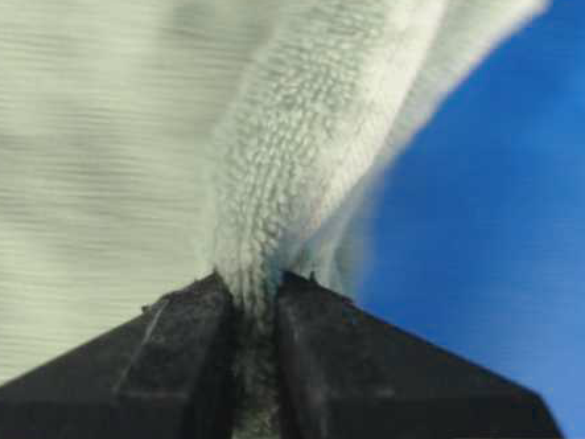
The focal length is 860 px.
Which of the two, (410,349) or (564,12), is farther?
(564,12)

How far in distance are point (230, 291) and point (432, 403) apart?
50 millimetres

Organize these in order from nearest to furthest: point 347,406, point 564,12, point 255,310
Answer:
1. point 347,406
2. point 255,310
3. point 564,12

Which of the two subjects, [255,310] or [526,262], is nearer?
[255,310]

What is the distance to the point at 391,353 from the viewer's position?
102 millimetres

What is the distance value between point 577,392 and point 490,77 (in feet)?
0.28

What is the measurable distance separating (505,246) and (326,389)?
0.14 meters

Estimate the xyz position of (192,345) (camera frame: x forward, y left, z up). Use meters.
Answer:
(0.104, 0.012, -0.015)

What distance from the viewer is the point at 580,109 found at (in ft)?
0.72

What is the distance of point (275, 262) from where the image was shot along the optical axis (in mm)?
131

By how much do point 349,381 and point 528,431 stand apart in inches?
0.79

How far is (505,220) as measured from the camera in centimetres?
22.3

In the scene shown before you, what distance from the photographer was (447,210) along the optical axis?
223 mm

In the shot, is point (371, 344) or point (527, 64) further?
point (527, 64)

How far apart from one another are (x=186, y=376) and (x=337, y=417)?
0.060ft

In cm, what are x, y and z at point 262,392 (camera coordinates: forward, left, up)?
(12.9, 0.5, -2.6)

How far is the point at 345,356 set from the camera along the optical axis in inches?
4.00

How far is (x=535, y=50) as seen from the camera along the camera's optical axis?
21.6 cm

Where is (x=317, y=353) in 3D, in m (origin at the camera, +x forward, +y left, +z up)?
(0.103, -0.003, -0.016)

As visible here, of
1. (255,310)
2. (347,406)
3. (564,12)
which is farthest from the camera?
(564,12)

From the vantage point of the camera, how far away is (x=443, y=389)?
91mm

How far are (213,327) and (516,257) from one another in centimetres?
13.2

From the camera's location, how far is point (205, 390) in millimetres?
90
